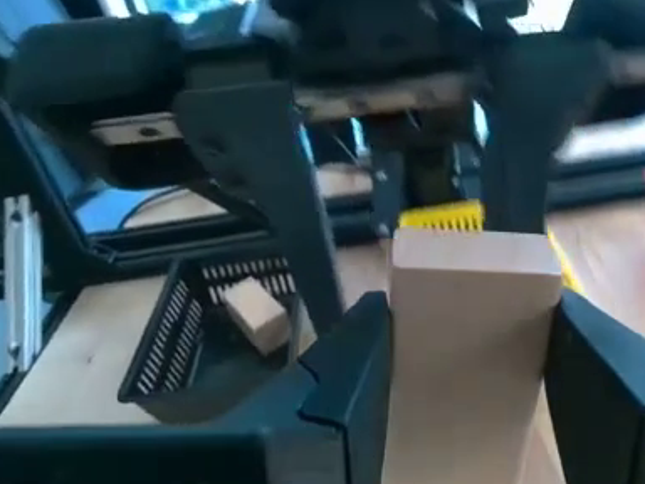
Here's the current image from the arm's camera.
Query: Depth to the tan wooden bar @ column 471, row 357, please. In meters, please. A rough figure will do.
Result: 0.10 meters
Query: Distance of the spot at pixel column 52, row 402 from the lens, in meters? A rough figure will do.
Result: 0.47 meters
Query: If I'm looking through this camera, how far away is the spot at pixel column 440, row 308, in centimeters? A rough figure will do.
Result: 10 centimeters
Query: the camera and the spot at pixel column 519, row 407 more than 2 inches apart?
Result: yes
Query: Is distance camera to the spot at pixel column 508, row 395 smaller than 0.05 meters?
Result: no
